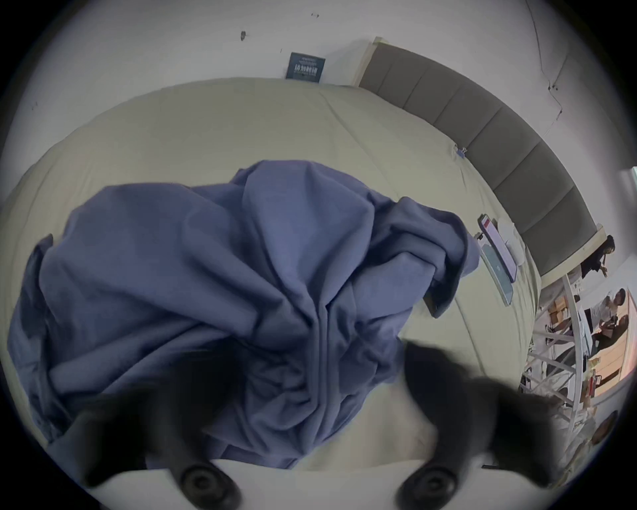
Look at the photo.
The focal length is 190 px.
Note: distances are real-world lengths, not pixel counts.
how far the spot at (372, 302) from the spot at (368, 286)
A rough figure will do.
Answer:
14 mm
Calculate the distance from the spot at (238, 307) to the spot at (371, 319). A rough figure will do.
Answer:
106 mm
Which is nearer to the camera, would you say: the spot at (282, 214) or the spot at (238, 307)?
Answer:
The spot at (238, 307)
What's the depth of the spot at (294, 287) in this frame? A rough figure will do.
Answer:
133 mm
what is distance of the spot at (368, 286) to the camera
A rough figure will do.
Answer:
142 mm
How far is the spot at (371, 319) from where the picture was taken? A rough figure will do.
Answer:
149 mm
